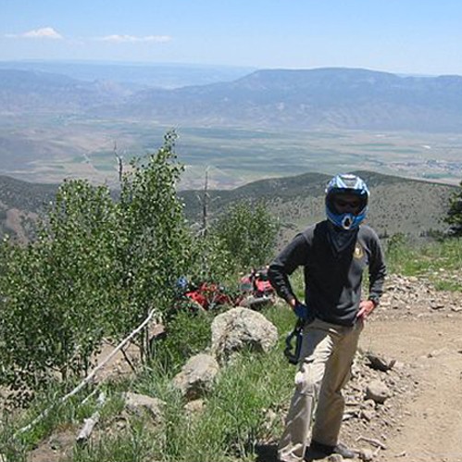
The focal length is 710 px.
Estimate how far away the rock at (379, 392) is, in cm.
680.5
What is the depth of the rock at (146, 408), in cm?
581.6
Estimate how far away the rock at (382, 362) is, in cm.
785.5
